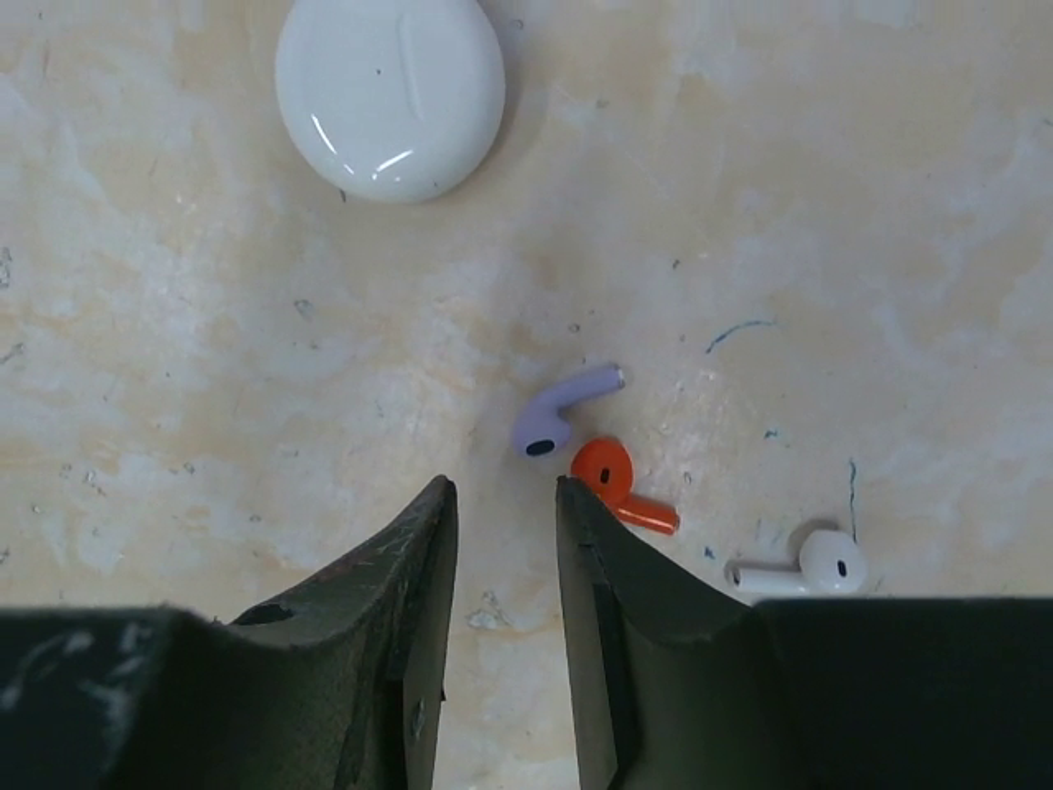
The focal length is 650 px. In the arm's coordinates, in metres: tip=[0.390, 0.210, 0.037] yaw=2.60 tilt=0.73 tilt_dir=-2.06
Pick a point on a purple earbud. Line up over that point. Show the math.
Purple earbud: at (543, 432)
Going straight down, the gripper lands at: (514, 467)
Error right in the picture ~ 0.008 m
Error up in the picture ~ 0.010 m
Picture right, in the arm's axes = (cos(yaw), sin(yaw)) = (cos(2.60), sin(2.60)) = (-0.857, 0.516)
Picture up, in the arm's axes = (-sin(yaw), cos(yaw)) = (-0.516, -0.857)
Move = error right * picture right + error up * picture up = 0.008 * (-0.857, 0.516) + 0.010 * (-0.516, -0.857) = (-0.012, -0.004) m
New position = tip + move = (0.390, 0.210) + (-0.012, -0.004) = (0.378, 0.206) m
Distance to move = sqrt((-0.012)**2 + (-0.004)**2) = 0.013 m
Lined up to begin with (within 0.02 m)? 0.013 < 0.02, so yes
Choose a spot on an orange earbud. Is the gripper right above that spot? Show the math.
Orange earbud: at (601, 464)
Going straight down, the gripper lands at: (514, 467)
Error right in the picture ~ 0.021 m
Error up in the picture ~ 0.003 m
Picture right, in the arm's axes = (cos(yaw), sin(yaw)) = (cos(2.60), sin(2.60)) = (-0.857, 0.516)
Picture up, in the arm's axes = (-sin(yaw), cos(yaw)) = (-0.516, -0.857)
Move = error right * picture right + error up * picture up = 0.021 * (-0.857, 0.516) + 0.003 * (-0.516, -0.857) = (-0.020, 0.008) m
New position = tip + move = (0.390, 0.210) + (-0.020, 0.008) = (0.370, 0.218) m
Distance to move = sqrt((-0.020)**2 + 0.008**2) = 0.022 m
Lined up (within 0.02 m)? 0.022 >= 0.02, so no
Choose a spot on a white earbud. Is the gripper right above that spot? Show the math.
White earbud: at (834, 568)
Going straight down, the gripper lands at: (514, 467)
Error right in the picture ~ 0.080 m
Error up in the picture ~ -0.022 m
Picture right, in the arm's axes = (cos(yaw), sin(yaw)) = (cos(2.60), sin(2.60)) = (-0.857, 0.516)
Picture up, in the arm's axes = (-sin(yaw), cos(yaw)) = (-0.516, -0.857)
Move = error right * picture right + error up * picture up = 0.080 * (-0.857, 0.516) + (-0.022) * (-0.516, -0.857) = (-0.057, 0.060) m
New position = tip + move = (0.390, 0.210) + (-0.057, 0.060) = (0.333, 0.270) m
Distance to move = sqrt((-0.057)**2 + 0.060**2) = 0.083 m
Lined up (within 0.02 m)? 0.083 >= 0.02, so no
